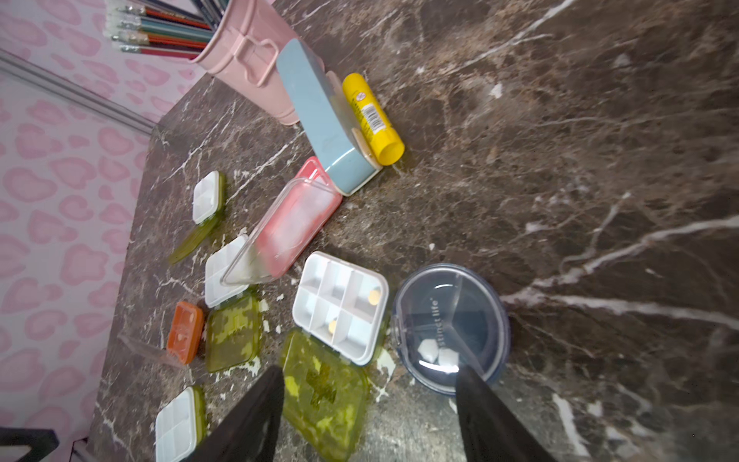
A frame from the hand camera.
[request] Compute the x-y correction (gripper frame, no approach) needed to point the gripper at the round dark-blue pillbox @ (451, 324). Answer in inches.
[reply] Right: 2.1 inches / down: 1.3 inches.
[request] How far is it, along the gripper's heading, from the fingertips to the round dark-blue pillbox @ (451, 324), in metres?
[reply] 0.059 metres.
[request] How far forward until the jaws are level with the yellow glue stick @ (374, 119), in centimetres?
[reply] 17.9 centimetres.
